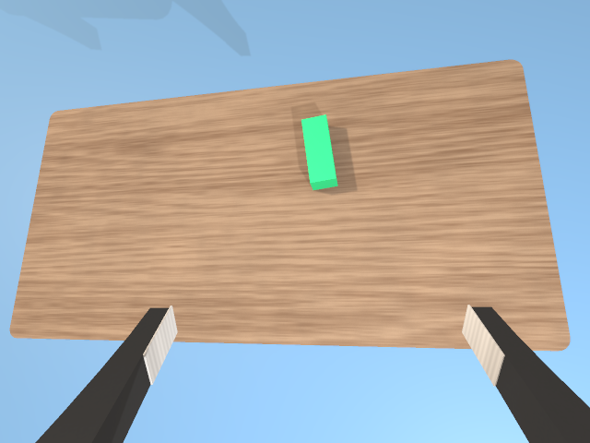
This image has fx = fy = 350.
<question>What's the depth to the spot at <277, 42>?</question>
<answer>447 mm</answer>
<question>Please tell me whether the spot at <141, 88> or the block at <319, 152> is farther from the camera.</question>
<answer>the spot at <141, 88></answer>
<question>From the camera, how far is the spot at <242, 341>?</question>
<answer>366 mm</answer>
